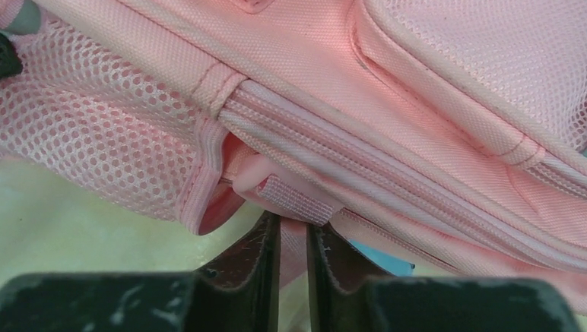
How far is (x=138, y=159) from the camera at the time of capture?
0.106 metres

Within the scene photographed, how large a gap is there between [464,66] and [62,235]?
0.180 meters

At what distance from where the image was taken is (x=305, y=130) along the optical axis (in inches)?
3.52

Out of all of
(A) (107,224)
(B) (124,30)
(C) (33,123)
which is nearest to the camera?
(B) (124,30)

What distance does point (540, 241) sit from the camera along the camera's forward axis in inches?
3.93

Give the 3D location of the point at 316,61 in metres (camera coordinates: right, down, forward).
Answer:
(0.007, -0.030, 0.093)

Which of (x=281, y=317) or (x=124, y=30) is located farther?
(x=281, y=317)

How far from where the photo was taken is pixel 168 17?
8.5 centimetres

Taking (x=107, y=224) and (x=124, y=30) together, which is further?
(x=107, y=224)

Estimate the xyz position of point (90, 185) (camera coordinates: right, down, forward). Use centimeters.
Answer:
(-6.7, 0.7, 11.0)

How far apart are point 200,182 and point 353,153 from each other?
0.163 ft

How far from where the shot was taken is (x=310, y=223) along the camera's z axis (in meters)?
0.112

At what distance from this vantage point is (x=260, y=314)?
0.202 feet

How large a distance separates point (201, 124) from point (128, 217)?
0.091 metres

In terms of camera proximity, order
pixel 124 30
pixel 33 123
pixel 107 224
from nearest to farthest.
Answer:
1. pixel 124 30
2. pixel 33 123
3. pixel 107 224

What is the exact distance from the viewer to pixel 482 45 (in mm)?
94

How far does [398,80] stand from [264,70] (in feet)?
0.132

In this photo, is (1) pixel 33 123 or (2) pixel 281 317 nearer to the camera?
(1) pixel 33 123

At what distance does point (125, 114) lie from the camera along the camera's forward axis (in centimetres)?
10.5

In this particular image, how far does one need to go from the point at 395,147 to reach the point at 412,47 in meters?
0.028

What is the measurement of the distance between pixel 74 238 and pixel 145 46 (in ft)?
0.377

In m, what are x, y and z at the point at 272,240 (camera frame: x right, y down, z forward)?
(-0.006, 0.023, 0.100)

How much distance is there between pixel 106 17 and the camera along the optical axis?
0.282ft
